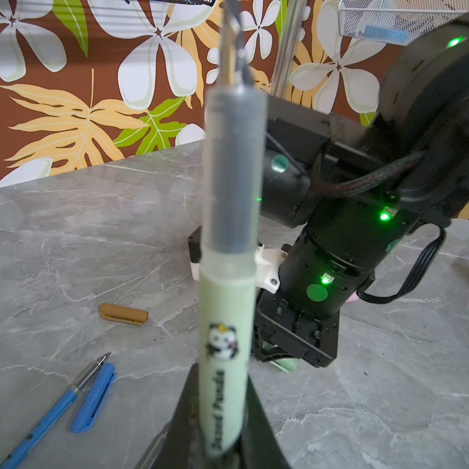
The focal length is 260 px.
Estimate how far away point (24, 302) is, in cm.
32.2
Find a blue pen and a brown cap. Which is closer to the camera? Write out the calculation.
Blue pen: at (36, 432), depth ≈ 22.9 cm
Brown cap: at (112, 313), depth ≈ 31.5 cm
Depths: 22.9 < 31.5
Closer: blue pen
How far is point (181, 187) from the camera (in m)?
0.53
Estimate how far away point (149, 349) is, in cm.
29.9
